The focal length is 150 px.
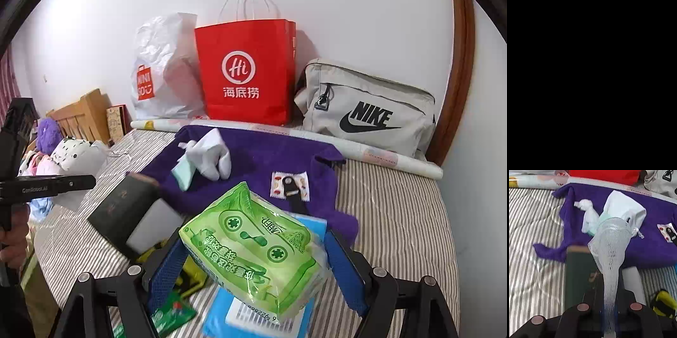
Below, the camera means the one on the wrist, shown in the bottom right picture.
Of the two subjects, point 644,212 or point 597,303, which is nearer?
point 597,303

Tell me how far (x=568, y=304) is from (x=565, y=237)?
0.388ft

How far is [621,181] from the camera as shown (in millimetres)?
420

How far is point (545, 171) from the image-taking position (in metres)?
0.329

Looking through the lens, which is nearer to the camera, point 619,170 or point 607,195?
point 607,195

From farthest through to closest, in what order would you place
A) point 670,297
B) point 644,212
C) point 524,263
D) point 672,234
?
point 672,234 → point 644,212 → point 524,263 → point 670,297

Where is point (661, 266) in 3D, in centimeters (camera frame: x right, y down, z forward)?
(13.9, 2.7, 27.8)

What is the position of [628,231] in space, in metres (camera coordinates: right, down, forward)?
(0.031, -0.019, 0.123)

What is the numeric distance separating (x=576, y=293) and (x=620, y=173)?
385 millimetres

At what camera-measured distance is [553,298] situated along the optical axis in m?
0.218

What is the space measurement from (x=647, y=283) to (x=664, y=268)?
63mm

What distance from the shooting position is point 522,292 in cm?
21.1

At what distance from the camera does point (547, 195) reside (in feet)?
1.128

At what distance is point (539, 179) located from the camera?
1.057ft

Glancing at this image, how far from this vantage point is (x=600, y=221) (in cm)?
28.3

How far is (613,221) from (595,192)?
249 millimetres

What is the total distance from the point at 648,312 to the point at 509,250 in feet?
0.847

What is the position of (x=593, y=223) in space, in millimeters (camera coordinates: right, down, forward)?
(2, -62, 294)

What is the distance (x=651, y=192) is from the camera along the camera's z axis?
0.391 m

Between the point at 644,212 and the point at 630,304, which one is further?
the point at 644,212

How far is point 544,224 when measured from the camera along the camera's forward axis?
0.293 metres

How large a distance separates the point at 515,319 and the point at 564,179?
0.328 m

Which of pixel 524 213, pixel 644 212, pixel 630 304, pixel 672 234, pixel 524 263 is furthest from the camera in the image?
pixel 672 234
